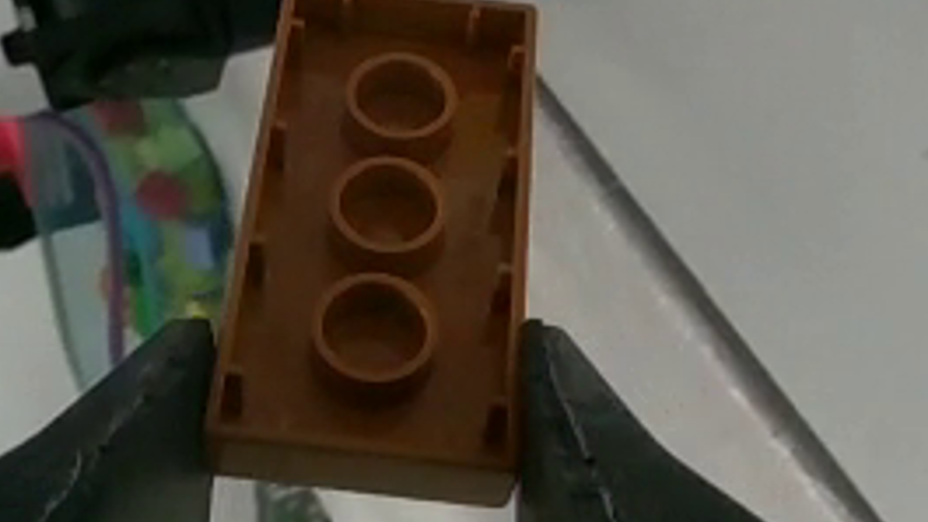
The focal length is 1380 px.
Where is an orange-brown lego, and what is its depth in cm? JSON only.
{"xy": [369, 345], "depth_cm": 14.9}
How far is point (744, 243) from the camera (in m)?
0.402
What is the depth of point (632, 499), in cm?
9.1
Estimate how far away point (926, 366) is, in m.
0.346
